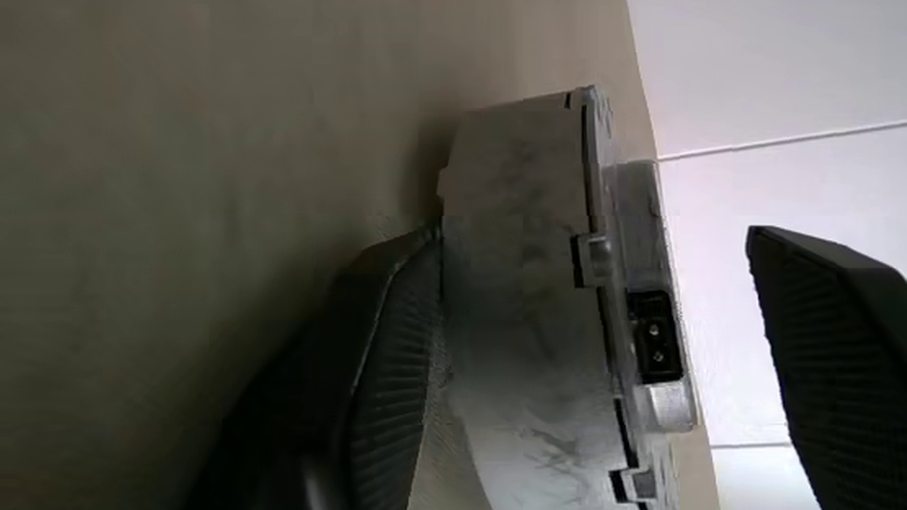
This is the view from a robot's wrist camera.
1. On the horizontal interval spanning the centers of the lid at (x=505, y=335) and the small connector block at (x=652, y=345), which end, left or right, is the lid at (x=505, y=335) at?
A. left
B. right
A.
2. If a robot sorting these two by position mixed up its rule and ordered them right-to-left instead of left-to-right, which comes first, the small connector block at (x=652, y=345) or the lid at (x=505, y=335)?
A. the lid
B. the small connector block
B.
